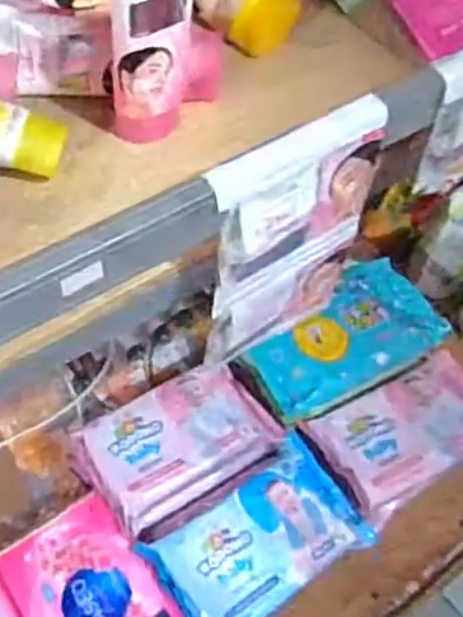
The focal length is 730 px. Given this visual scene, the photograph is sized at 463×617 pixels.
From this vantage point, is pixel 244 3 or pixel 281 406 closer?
pixel 244 3

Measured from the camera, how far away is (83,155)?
0.443m

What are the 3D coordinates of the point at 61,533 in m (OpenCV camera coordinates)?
(-0.150, 0.196, 0.642)

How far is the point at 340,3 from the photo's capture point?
534 mm

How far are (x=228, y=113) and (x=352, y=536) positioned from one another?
0.393 meters

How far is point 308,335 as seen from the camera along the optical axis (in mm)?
723

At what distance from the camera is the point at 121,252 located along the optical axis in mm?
329

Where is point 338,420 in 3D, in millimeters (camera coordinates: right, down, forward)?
(96, 102, 719)

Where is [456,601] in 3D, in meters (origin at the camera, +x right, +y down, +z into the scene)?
(0.422, 0.560, 1.559)

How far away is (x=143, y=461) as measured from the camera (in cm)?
66.5

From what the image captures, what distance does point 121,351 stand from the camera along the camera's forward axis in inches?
32.14

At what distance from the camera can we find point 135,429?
0.681 meters

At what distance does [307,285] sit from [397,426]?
0.313 meters

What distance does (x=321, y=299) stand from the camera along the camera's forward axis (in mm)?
495

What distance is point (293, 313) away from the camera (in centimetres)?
48.5

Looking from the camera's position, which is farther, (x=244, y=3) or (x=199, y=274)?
(x=244, y=3)

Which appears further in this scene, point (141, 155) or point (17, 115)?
point (141, 155)

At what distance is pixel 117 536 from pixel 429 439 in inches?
11.80

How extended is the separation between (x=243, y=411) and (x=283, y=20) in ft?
1.178

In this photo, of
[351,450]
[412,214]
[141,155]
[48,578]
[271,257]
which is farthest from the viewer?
[412,214]

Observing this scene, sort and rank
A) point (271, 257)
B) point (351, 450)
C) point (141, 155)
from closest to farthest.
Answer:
point (271, 257) → point (141, 155) → point (351, 450)

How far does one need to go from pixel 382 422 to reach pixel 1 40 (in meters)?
0.488

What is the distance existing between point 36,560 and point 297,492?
9.24 inches
